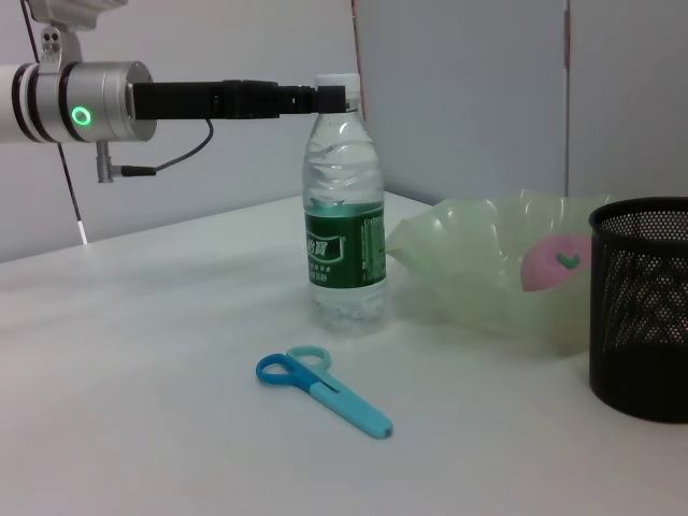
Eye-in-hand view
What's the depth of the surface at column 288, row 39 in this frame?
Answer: Approximately 858 millimetres
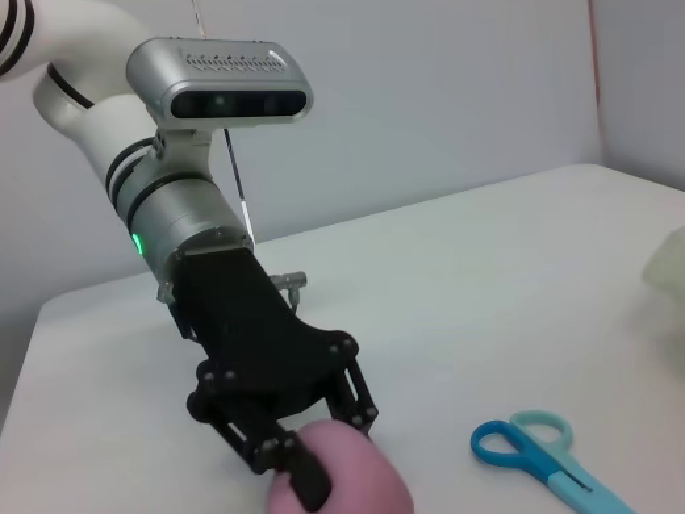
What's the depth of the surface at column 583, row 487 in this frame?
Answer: Approximately 370 millimetres
